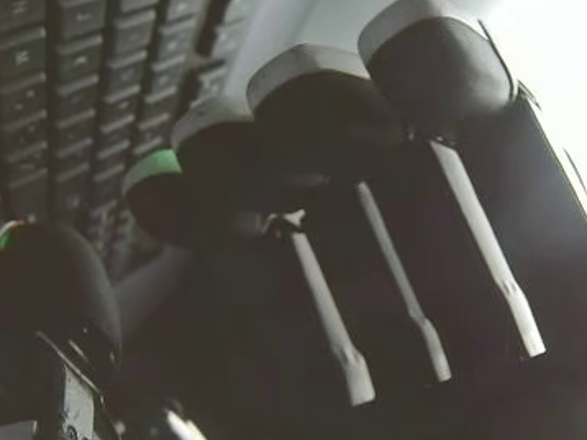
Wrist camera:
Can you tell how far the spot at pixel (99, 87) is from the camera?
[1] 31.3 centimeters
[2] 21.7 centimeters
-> [2]
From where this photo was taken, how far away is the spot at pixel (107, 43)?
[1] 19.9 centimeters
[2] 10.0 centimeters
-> [1]
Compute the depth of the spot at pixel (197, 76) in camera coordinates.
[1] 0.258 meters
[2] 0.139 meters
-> [1]
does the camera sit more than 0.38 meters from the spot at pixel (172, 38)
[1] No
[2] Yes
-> [1]
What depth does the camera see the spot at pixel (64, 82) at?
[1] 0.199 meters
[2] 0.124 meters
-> [1]
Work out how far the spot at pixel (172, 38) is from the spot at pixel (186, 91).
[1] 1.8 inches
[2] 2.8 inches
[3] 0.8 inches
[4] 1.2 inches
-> [1]
